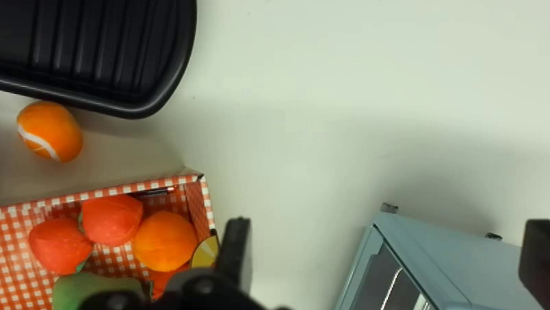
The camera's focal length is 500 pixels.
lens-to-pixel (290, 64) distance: 48.0 centimeters
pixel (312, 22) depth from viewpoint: 47.2 centimeters
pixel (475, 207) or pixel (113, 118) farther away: Pixel (475, 207)
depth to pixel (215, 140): 49.2 centimeters
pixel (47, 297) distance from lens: 50.4 centimeters
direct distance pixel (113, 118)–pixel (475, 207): 39.2 centimeters
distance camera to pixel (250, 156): 50.1 centimeters
